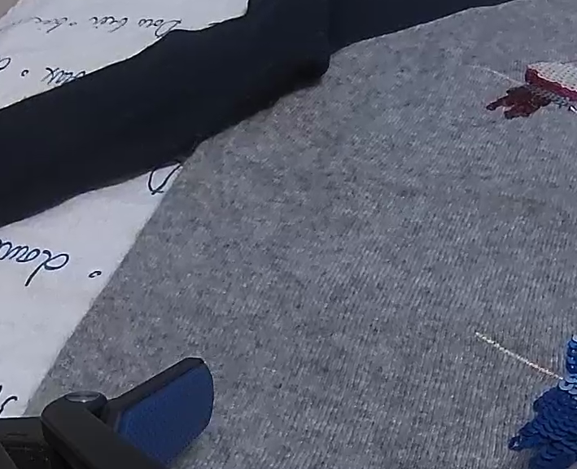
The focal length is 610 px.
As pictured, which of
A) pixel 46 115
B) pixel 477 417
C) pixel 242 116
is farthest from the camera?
pixel 46 115

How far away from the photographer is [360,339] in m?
0.191

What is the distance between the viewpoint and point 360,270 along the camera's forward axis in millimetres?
211

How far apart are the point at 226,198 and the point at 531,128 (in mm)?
138

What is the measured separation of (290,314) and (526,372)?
79 millimetres

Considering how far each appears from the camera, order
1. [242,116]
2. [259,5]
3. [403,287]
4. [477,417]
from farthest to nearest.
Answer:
[259,5] → [242,116] → [403,287] → [477,417]

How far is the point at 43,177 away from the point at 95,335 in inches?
4.15

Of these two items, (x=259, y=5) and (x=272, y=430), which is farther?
(x=259, y=5)

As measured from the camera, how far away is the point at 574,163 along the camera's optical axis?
0.235m

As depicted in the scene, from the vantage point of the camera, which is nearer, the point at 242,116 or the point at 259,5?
the point at 242,116

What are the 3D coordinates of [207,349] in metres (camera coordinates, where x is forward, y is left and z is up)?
(0.198, 0.027, -0.037)

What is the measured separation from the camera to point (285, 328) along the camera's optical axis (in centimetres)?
19.9

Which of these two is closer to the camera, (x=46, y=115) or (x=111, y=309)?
(x=111, y=309)

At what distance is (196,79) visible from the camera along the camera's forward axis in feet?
1.005

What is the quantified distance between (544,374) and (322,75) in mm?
187

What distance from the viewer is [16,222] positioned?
26.6cm

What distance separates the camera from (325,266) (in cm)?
21.5

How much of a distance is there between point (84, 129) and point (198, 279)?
0.421 ft

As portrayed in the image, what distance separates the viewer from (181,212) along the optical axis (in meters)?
0.243

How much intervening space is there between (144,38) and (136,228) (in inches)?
6.94

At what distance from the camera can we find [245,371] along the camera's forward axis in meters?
0.191

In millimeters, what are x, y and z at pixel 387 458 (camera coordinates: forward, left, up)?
(162, -26, -63)

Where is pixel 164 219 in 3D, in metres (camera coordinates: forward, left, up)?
(0.242, 0.050, 0.006)
